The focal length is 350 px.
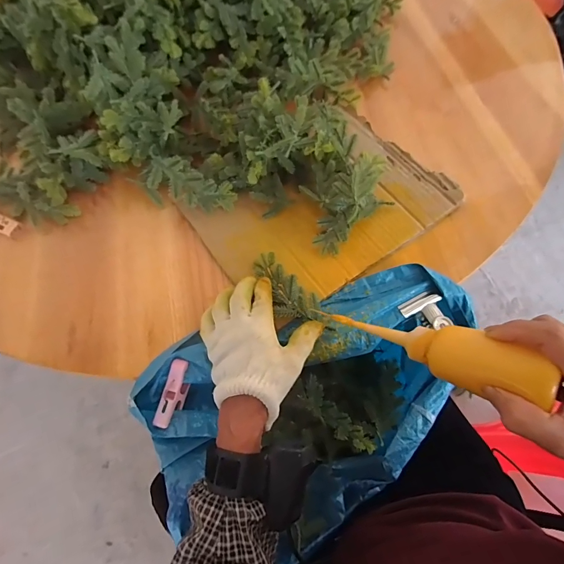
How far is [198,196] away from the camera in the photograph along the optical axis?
1.482 feet

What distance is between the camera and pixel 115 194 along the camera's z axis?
51.8 cm

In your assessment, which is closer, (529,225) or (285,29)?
(285,29)

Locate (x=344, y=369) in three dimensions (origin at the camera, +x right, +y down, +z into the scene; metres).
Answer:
(0.090, 0.127, 0.499)

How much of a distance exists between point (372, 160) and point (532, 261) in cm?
107.4

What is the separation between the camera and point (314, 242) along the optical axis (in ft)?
1.386

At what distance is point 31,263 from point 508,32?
0.818m

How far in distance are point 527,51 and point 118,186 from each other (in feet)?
2.201

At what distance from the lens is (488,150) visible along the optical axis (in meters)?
0.479

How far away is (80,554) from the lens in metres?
0.917

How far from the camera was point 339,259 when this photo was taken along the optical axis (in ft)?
1.374

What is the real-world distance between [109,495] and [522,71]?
134.4 centimetres

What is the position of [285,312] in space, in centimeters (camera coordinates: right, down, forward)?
(0.5, 3.4, 38.4)

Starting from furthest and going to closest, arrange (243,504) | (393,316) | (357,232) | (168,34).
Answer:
(168,34), (357,232), (393,316), (243,504)

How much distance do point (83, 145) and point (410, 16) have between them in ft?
1.904

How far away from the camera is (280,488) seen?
297 millimetres

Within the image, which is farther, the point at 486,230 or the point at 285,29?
the point at 285,29

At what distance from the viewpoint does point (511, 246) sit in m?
1.212

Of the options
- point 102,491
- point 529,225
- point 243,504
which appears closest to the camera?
point 243,504

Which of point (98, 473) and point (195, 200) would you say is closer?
point (195, 200)

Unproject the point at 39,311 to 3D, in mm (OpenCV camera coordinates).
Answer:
(-289, 36, 424)

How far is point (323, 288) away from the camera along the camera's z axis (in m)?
0.408

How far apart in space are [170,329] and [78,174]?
26.9cm
